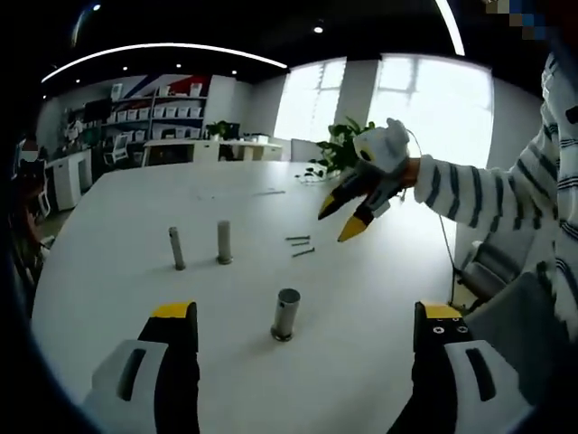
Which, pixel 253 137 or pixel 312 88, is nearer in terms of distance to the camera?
pixel 312 88

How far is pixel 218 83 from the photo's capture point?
12.453ft

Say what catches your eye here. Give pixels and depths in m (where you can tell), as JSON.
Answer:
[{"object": "white table", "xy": [109, 272]}, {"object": "thicker metal pin", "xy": [223, 242], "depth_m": 0.257}, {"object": "thin metal pin", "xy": [178, 249], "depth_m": 0.223}]

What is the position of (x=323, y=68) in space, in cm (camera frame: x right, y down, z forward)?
(41.8, -292.4, 279.7)

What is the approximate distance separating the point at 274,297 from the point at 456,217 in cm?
31.8

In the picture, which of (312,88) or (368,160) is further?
(312,88)

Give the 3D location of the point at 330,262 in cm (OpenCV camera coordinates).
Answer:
(4.9, 7.2, 32.8)

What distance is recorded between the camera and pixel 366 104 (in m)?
2.328

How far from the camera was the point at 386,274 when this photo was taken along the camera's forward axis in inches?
12.55

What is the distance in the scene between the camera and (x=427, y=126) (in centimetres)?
180.4

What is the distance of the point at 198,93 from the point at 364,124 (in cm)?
411.5

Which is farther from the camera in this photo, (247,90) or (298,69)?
(247,90)

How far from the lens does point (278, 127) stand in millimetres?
3990

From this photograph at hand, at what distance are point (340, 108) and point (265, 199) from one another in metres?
2.850

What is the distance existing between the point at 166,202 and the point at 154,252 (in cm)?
23.1

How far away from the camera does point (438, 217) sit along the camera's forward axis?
0.830 meters

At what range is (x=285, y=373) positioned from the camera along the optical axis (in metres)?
0.141

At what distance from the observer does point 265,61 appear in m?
2.911
